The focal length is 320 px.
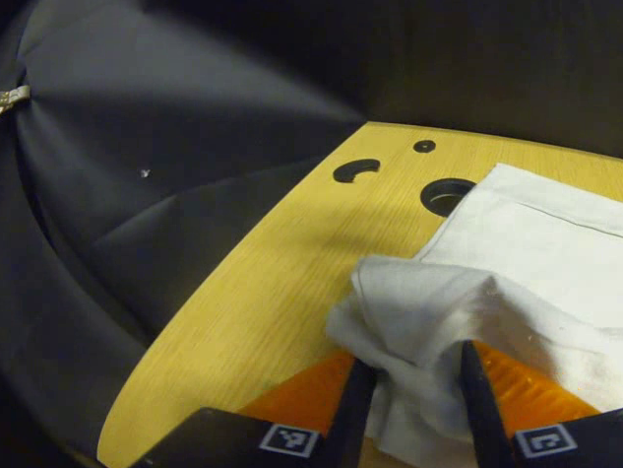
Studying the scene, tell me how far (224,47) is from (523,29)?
0.302m

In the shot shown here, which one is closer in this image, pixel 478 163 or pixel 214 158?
pixel 478 163

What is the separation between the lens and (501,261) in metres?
0.172

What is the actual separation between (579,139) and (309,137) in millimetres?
303

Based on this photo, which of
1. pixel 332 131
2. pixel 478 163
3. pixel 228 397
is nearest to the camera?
pixel 228 397

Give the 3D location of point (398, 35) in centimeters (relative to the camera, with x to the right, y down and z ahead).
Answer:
(5.8, -19.2, 21.3)

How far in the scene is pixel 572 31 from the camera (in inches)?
4.83

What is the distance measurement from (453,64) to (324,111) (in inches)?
6.30

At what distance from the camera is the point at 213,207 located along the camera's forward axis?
0.436m

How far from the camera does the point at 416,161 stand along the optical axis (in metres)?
0.277

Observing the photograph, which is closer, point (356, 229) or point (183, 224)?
point (356, 229)

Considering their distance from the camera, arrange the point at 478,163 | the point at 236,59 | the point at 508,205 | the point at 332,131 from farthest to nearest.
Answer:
the point at 332,131 > the point at 236,59 > the point at 478,163 > the point at 508,205

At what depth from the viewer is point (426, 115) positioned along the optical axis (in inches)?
11.38

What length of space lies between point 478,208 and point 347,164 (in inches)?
5.51

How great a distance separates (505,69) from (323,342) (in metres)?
0.270

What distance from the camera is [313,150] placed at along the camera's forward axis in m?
0.383

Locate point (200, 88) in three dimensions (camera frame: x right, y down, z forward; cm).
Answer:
(-15.1, -18.8, 33.1)

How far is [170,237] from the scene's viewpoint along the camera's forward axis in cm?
44.9

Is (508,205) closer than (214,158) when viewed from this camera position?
Yes

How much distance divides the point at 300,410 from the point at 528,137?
31.9cm

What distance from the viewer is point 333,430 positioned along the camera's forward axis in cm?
7.0

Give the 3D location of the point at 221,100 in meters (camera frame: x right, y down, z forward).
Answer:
(-0.120, -0.172, 0.342)

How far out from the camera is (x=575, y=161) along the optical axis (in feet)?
0.706
